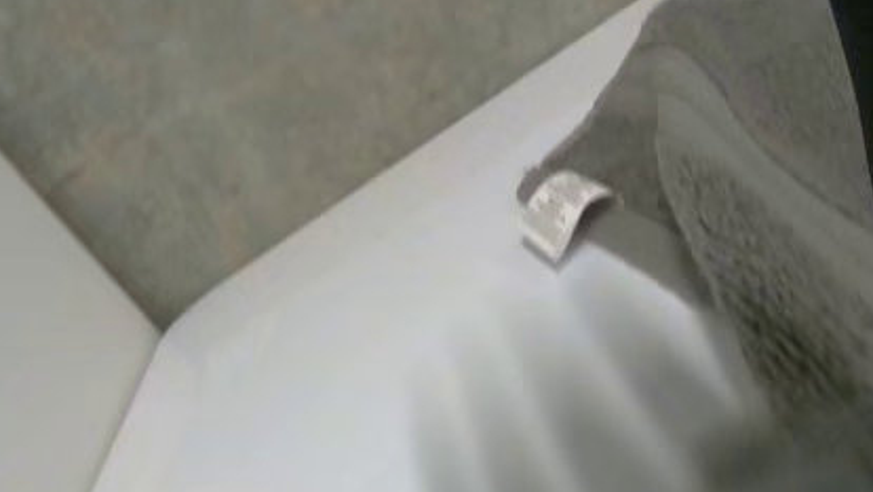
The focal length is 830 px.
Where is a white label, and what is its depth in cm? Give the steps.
Position in the image: (553, 216)
Endpoints: (531, 246), (587, 178)
Apparent size = sqrt((587 - 531)^2 + (246 - 178)^2) = 88 px
True size: about 3.9 cm
Depth = focal length * true size / apparent size = 830 * 3.9 / 88 = 36.8 cm
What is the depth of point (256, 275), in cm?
61.4
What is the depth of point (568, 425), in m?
0.262
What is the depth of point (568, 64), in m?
0.652
